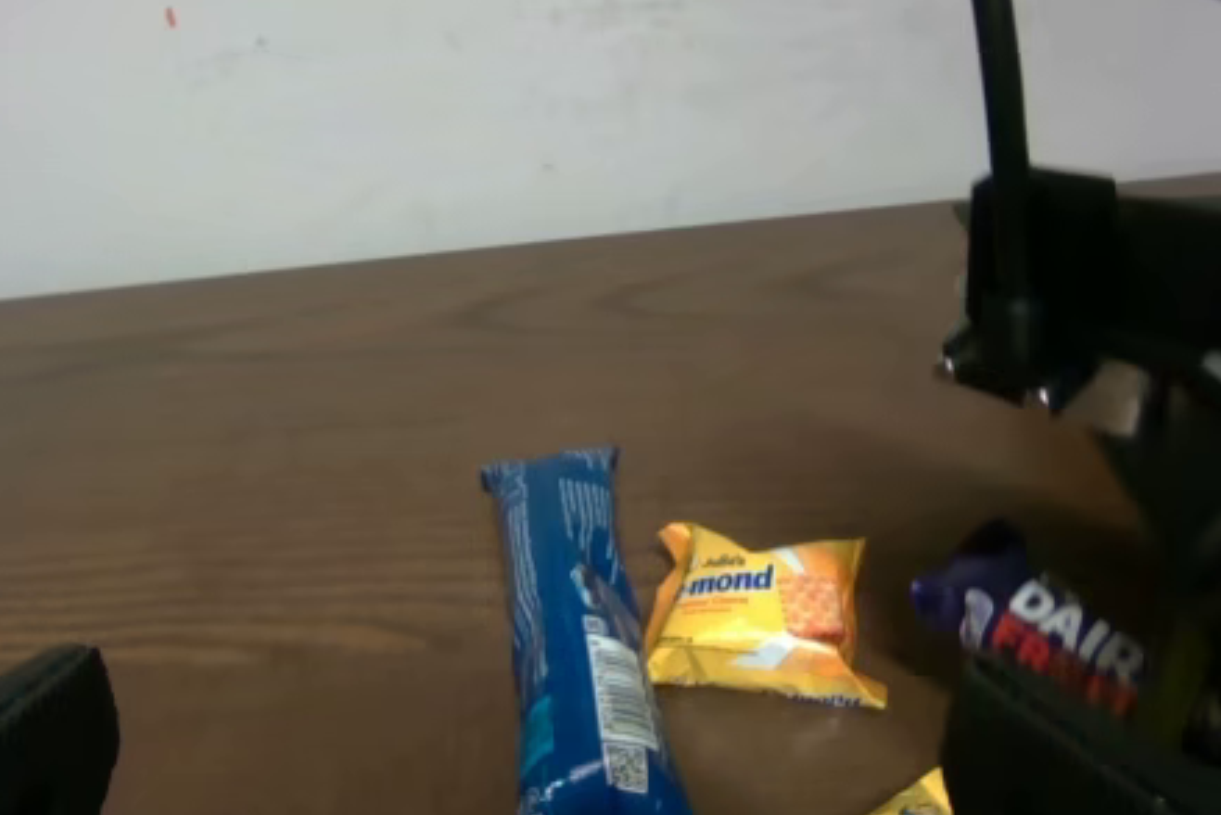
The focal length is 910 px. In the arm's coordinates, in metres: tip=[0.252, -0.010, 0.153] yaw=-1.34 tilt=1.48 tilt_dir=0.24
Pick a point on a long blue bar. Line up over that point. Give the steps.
Long blue bar: pixel (579, 668)
Spot straight below the gripper: below the image
Offset right in the image ~ 0.005 m
Offset up in the image ~ 0.110 m
Image right, in the arm's axes = (cos(yaw), sin(yaw)) = (cos(-1.34), sin(-1.34)) = (0.229, -0.973)
Image up, in the arm's axes = (-sin(yaw), cos(yaw)) = (0.973, 0.229)
Move = offset right * image right + offset up * image up = 0.005 * (0.229, -0.973) + 0.110 * (0.973, 0.229) = (0.108, 0.020) m
Target = tip + move = (0.252, -0.010) + (0.108, 0.020) = (0.360, 0.010) m
Length of the move = sqrt(0.108**2 + 0.020**2) = 0.110 m
Lined up to begin with (within 0.02 m)? 0.110 >= 0.02, so no
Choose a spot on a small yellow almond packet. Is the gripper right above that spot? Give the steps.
Small yellow almond packet: pixel (763, 613)
Spot straight below the gripper: below the image
Offset right in the image ~ 0.063 m
Offset up in the image ~ 0.136 m
Image right, in the arm's axes = (cos(yaw), sin(yaw)) = (cos(-1.34), sin(-1.34)) = (0.229, -0.973)
Image up, in the arm's axes = (-sin(yaw), cos(yaw)) = (0.973, 0.229)
Move = offset right * image right + offset up * image up = 0.063 * (0.229, -0.973) + 0.136 * (0.973, 0.229) = (0.147, -0.030) m
Target = tip + move = (0.252, -0.010) + (0.147, -0.030) = (0.399, -0.040) m
Length of the move = sqrt(0.147**2 + (-0.030)**2) = 0.150 m
Lined up (within 0.02 m)? 0.150 >= 0.02, so no
